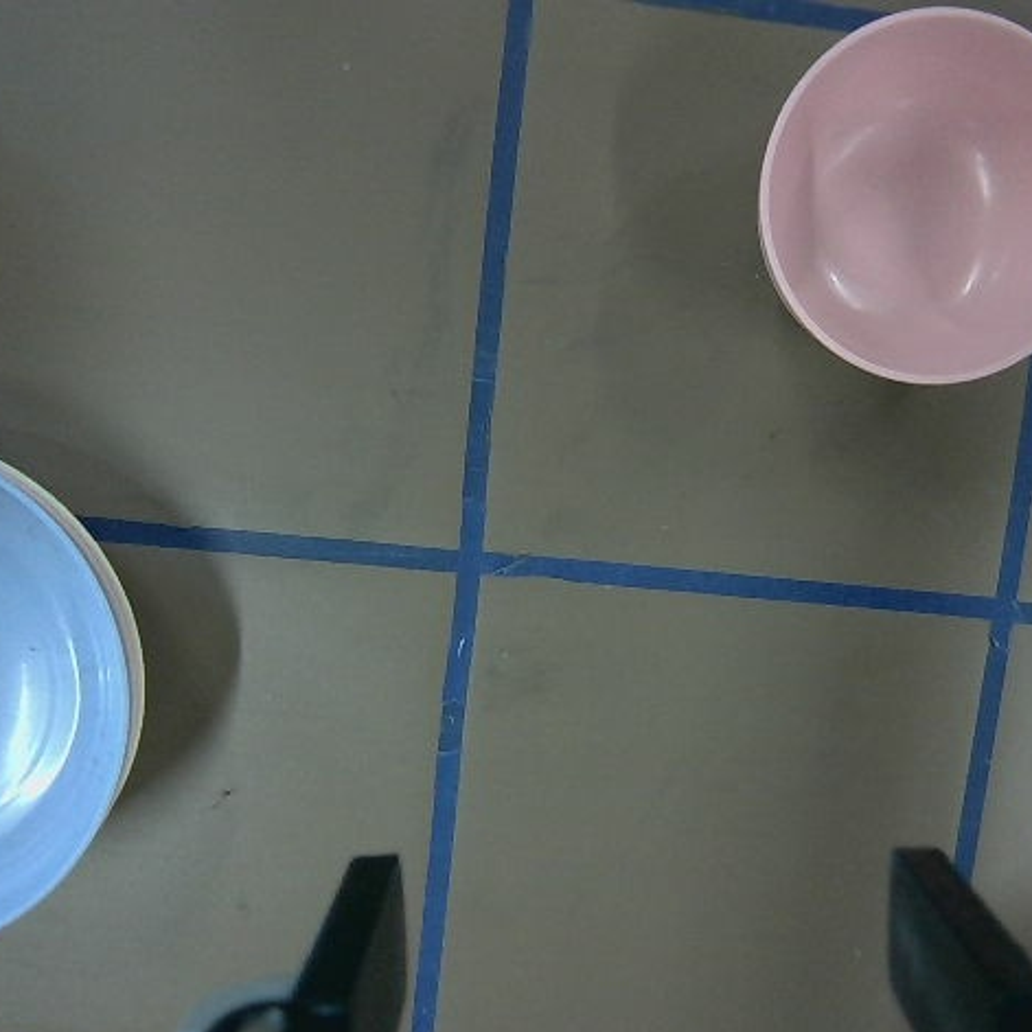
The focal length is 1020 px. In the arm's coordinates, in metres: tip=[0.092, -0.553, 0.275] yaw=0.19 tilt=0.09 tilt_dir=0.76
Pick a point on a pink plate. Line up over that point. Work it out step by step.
Pink plate: at (941, 191)
Spot straight below the gripper: (552, 629)
Error right in the image ~ 0.161 m
Error up in the image ~ 0.178 m
Image right, in the arm's axes = (cos(yaw), sin(yaw)) = (cos(0.19), sin(0.19)) = (0.982, 0.189)
Image up, in the arm's axes = (-sin(yaw), cos(yaw)) = (-0.189, 0.982)
Move = error right * image right + error up * image up = 0.161 * (0.982, 0.189) + 0.178 * (-0.189, 0.982) = (0.124, 0.205) m
Goal = tip + move = (0.092, -0.553) + (0.124, 0.205) = (0.216, -0.348) m
Length of the move = sqrt(0.124**2 + 0.205**2) = 0.240 m
Already lined up (within 0.02 m)? 0.240 >= 0.02, so no
